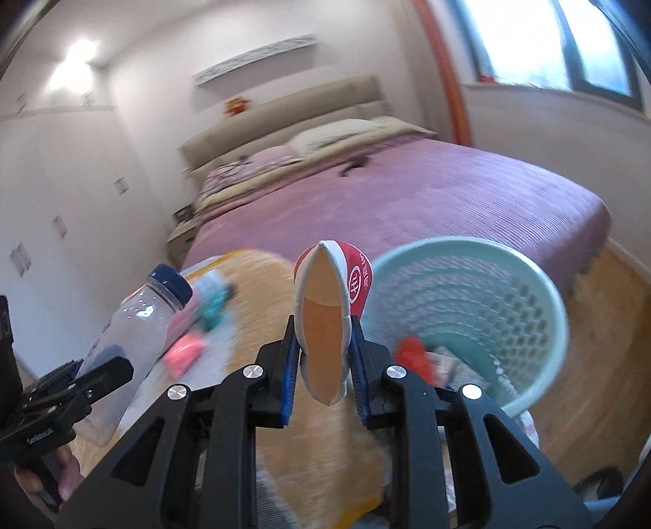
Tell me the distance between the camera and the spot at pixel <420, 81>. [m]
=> Maybe 1.85 meters.
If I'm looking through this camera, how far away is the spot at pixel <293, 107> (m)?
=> 1.83 meters.
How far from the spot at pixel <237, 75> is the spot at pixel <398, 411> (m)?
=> About 2.52 meters, straight-line.
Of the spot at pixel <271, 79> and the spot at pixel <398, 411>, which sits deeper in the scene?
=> The spot at pixel <271, 79> is further away.
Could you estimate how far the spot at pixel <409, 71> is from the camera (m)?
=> Depth: 1.90 meters.
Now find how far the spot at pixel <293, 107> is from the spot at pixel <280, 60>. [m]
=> Looks like 0.55 meters.
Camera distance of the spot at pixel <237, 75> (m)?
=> Approximately 1.68 meters.
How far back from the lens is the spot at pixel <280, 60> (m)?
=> The spot at pixel <280, 60> sits about 1.71 meters away.
